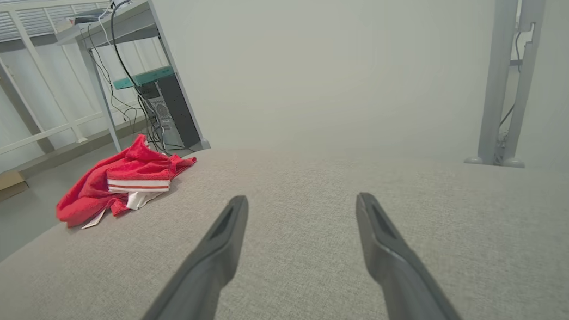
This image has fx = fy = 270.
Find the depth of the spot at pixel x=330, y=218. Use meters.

0.284 m.

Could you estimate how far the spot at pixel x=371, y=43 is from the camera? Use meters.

0.600 m.

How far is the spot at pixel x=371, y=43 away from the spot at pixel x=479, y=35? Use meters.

0.210 m.

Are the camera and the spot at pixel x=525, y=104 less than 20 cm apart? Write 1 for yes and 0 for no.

0

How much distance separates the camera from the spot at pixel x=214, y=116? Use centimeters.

104.3 cm.

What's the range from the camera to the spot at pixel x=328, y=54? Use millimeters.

671 mm.

